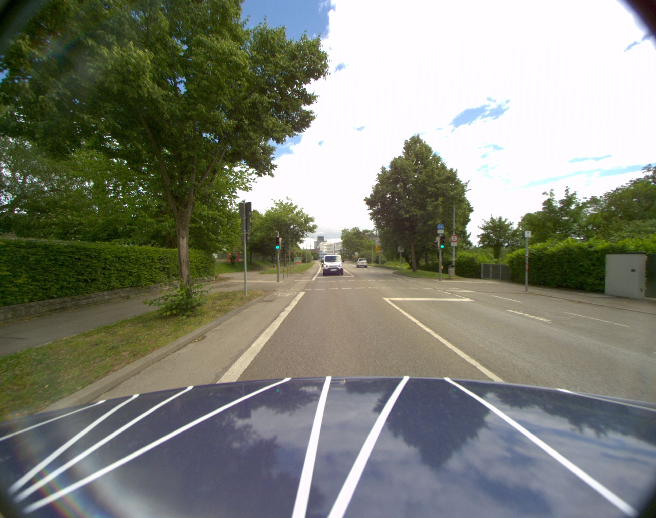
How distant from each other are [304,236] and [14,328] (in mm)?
33746

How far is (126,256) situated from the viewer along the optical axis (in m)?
8.74

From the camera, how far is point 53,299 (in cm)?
639

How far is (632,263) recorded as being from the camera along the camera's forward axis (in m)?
8.94

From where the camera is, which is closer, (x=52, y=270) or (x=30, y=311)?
(x=30, y=311)

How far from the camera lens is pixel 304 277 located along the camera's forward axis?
20696mm

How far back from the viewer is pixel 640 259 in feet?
28.8

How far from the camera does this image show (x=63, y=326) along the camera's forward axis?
5891mm

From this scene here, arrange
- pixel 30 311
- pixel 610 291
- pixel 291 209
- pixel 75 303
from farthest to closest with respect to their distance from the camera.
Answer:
pixel 291 209, pixel 610 291, pixel 75 303, pixel 30 311

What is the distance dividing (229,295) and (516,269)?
20.3 m

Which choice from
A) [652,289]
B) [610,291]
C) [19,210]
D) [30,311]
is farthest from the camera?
[19,210]

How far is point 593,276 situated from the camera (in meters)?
10.3

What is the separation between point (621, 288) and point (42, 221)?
97.0 feet

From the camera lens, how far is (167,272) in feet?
35.4

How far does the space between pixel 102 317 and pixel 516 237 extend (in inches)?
2657

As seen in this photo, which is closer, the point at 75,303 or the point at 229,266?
the point at 75,303

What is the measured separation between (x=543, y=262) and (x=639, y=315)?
769 centimetres

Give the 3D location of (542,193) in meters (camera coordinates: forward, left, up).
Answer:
(34.39, -31.84, 10.15)

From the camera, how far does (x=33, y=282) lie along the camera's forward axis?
19.6 ft

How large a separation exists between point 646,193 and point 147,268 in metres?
63.9

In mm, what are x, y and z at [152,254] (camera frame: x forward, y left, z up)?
(10044, 7710, 314)

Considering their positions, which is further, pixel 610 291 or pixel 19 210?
pixel 19 210

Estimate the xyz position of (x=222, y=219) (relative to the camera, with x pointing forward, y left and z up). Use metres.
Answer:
(15.07, 6.97, 2.77)
